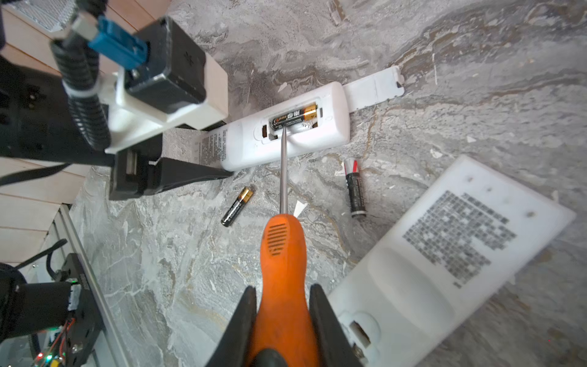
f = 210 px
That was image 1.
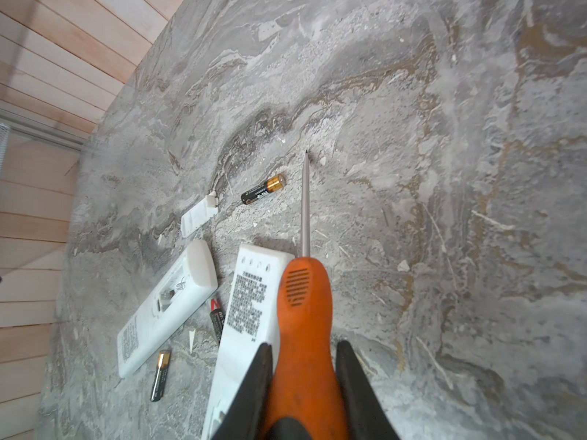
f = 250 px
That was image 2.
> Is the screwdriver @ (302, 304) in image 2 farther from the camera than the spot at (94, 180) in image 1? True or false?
false
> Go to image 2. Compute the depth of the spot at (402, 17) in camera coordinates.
about 15.6 centimeters
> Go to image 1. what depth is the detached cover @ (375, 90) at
about 16.8 centimeters
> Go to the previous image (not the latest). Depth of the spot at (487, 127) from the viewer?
about 12.6 centimeters
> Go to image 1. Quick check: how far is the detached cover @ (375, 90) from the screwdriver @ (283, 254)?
about 14.8 centimeters
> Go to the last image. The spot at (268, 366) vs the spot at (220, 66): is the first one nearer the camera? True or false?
true
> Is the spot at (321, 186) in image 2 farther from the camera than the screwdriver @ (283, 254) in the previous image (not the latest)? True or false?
true
